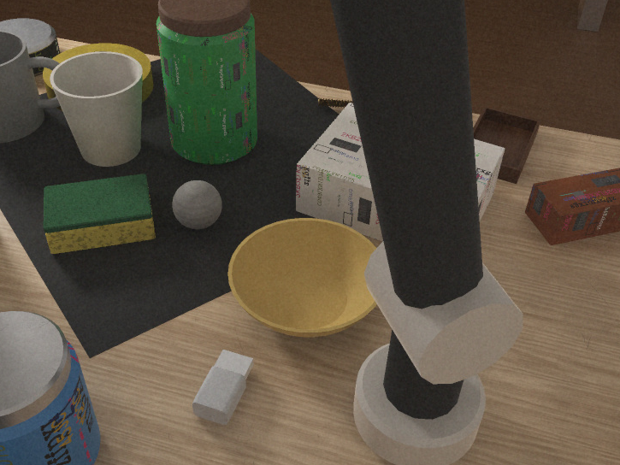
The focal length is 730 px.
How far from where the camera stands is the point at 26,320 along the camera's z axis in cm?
43.4

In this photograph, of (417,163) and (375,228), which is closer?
(417,163)

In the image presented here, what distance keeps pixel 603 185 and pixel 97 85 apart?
0.486m

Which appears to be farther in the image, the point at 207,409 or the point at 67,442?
the point at 207,409

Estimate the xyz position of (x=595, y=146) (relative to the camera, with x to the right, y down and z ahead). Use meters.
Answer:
(0.297, -0.089, 0.756)

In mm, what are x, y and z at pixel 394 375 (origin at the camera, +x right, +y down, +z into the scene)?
(53, 90, 459)

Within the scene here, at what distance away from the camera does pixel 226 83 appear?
64.9 centimetres

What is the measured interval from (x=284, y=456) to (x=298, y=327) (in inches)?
4.23

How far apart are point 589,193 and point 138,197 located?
0.395m

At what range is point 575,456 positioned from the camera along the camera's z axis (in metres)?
0.491

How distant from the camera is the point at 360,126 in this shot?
0.319 m

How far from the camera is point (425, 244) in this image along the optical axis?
353 millimetres

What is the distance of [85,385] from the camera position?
1.468ft

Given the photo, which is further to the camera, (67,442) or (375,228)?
(375,228)

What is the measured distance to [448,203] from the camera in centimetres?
33.3

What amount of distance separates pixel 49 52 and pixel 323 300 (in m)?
0.462

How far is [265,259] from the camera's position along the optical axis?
599 millimetres
